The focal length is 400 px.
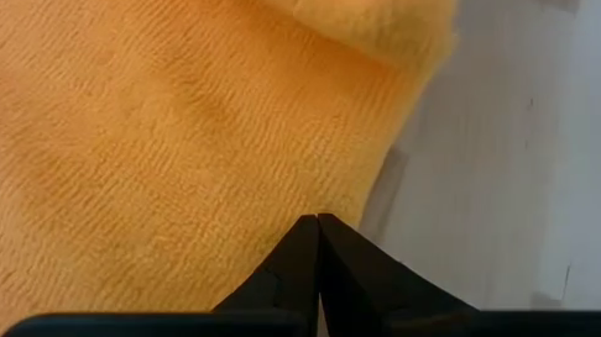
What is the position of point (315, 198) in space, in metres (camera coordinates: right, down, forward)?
(0.004, 0.008, 0.110)

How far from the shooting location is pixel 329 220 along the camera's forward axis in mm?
101

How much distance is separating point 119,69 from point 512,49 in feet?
0.414

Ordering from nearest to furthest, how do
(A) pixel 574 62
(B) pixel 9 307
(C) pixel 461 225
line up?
(B) pixel 9 307, (C) pixel 461 225, (A) pixel 574 62

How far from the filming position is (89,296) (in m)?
0.098

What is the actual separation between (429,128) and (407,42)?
27 mm

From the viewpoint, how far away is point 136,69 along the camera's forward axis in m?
0.116

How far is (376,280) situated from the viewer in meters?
0.069

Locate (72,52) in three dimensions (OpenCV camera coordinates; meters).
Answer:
(-0.069, -0.035, 0.116)

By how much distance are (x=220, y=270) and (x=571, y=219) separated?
0.338ft

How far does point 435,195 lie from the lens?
119 mm

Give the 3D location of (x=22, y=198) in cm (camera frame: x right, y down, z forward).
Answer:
(-7.4, 0.8, 10.2)

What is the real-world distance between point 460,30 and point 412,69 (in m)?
0.030

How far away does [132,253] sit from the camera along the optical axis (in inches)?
4.00

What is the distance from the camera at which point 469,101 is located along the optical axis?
0.129m

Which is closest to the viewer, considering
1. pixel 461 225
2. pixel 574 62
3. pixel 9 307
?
pixel 9 307

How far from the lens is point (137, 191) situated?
4.17 inches

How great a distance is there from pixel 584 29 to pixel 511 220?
0.250 ft

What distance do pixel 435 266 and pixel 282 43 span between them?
3.09 inches

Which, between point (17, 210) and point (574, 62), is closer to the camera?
point (17, 210)

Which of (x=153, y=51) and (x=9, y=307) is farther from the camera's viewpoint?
(x=153, y=51)

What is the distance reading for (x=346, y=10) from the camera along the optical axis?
11.4 centimetres

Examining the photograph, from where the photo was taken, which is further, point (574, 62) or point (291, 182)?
point (574, 62)
